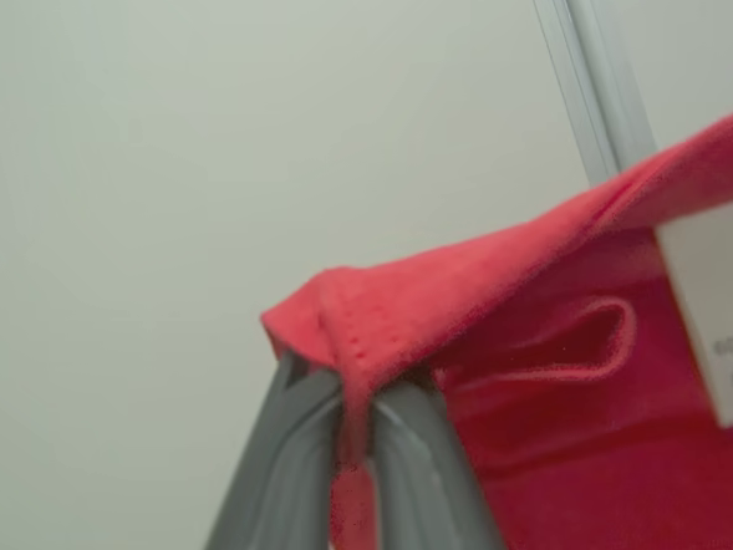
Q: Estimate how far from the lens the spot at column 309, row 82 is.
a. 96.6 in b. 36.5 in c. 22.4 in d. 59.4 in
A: c.
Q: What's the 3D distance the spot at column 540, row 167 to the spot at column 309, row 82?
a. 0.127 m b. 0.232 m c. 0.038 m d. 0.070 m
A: b.
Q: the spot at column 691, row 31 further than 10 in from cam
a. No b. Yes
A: b.
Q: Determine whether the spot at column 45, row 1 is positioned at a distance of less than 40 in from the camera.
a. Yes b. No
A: a.
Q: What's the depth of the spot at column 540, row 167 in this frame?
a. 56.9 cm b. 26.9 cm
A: a.
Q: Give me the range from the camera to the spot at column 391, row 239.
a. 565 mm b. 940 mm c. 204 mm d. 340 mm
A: a.
